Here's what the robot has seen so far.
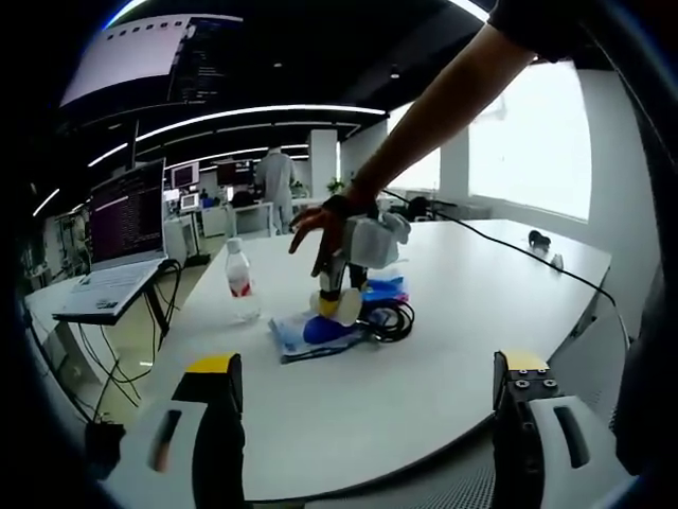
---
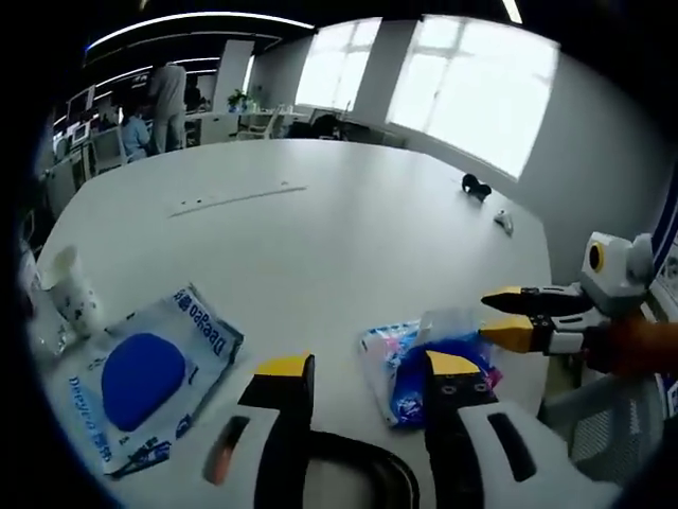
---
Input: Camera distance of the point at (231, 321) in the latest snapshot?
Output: 0.18 metres
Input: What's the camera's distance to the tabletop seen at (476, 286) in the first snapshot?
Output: 0.56 metres
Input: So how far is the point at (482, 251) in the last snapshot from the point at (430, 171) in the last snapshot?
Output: 0.74 metres
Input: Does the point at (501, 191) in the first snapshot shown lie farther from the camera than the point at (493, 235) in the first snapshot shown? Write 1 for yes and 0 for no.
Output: 1
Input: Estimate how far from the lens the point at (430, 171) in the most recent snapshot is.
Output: 1.04 metres
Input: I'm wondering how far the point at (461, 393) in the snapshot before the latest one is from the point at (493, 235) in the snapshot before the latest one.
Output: 1.12 metres
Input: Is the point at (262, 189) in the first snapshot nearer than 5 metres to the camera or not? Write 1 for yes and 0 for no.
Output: 1
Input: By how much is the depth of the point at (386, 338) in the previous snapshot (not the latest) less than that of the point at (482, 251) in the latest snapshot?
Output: 0.07 metres
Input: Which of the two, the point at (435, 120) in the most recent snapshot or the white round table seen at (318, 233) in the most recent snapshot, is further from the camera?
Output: the point at (435, 120) in the most recent snapshot
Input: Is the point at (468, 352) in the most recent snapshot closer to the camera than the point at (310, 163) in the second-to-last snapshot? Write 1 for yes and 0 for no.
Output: 1
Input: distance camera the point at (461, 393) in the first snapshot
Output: 0.25 metres
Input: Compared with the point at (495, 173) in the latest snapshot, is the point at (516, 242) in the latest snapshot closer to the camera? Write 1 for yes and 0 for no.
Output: 1
